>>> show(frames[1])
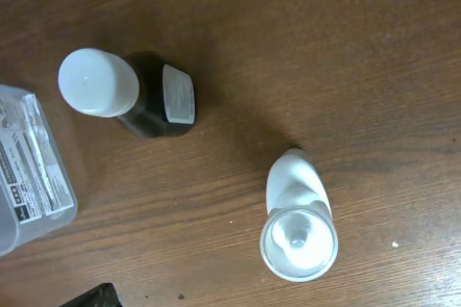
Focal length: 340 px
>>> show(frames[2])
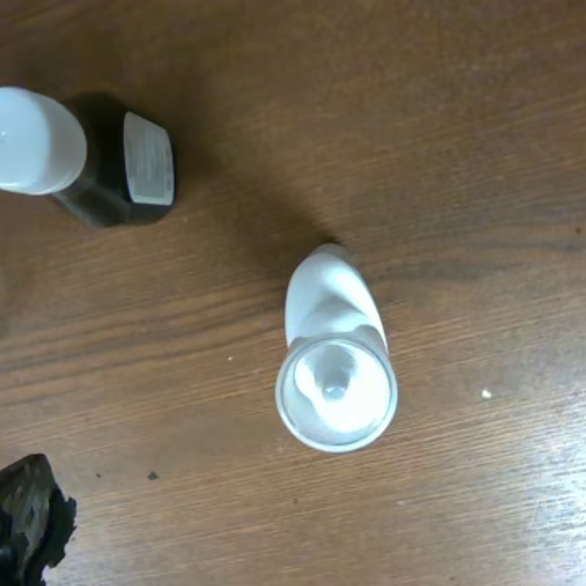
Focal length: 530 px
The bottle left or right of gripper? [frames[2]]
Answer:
Left
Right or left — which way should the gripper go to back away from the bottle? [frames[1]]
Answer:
Right
